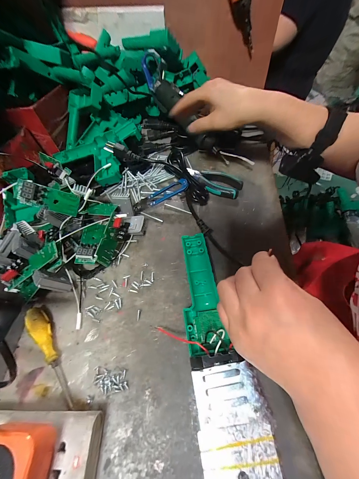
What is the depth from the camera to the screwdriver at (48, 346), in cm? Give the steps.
Edge pixels: (42, 307), (70, 410)
True span parallel to the image plane ≈ 13.2 cm
Span in the image = sqrt((70 - 42)^2 + (410 - 307)^2) = 107 px
Focal length ≈ 190 px
Depth = focal length * true span / span in the image = 190 * 13.2 / 107 = 23.4 cm
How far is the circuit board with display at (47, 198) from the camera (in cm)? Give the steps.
Edge pixels: (14, 188), (79, 206)
True span parallel to the image plane ≈ 9.9 cm
Span in the image = sqrt((79 - 14)^2 + (206 - 188)^2) = 67 px
Depth = focal length * true span / span in the image = 190 * 9.9 / 67 = 28.1 cm
